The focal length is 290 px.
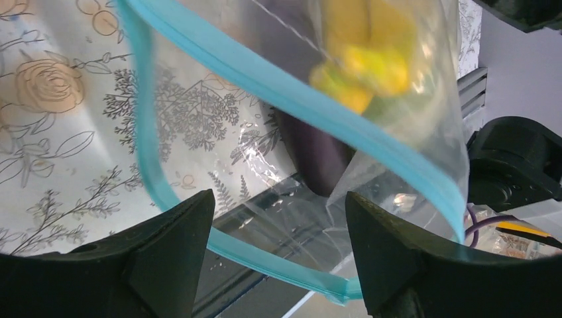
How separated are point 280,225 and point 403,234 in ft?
0.592

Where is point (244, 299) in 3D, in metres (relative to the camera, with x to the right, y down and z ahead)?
(-0.033, 0.119, 0.246)

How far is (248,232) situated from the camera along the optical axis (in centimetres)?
23.8

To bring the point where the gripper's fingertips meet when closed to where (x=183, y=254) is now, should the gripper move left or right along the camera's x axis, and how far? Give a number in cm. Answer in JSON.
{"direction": "left", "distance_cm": 3.5}

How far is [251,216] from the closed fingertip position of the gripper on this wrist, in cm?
9.5

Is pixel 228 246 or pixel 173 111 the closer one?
pixel 173 111

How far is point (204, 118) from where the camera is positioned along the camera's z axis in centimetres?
19.5

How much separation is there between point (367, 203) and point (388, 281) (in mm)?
39

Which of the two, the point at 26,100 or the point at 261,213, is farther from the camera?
the point at 261,213

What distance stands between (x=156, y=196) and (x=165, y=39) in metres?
0.098

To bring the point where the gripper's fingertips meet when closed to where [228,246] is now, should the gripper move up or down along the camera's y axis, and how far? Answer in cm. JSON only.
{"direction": "down", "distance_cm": 4.8}

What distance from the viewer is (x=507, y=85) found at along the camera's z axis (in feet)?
1.702

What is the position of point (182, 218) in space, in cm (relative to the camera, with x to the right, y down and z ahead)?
(-3.7, 2.1, 10.5)

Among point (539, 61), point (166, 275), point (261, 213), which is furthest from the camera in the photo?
point (539, 61)

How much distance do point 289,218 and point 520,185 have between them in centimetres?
21.1

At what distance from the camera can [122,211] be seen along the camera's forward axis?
0.566 ft

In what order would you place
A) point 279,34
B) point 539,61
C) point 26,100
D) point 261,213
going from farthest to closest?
point 539,61 → point 261,213 → point 279,34 → point 26,100

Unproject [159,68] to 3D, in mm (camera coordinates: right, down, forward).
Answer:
(-74, -57, 171)

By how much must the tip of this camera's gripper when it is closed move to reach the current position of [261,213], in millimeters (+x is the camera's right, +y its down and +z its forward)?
(-16, 25, 95)

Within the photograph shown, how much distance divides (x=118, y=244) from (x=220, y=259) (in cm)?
15.6

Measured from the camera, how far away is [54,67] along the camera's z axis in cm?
14.0

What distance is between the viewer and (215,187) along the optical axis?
21.1 cm

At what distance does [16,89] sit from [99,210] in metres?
0.072

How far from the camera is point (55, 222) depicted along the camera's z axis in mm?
152

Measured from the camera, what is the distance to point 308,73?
23.2 cm

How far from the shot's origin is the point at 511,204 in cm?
27.4

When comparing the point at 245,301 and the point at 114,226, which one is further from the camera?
the point at 245,301
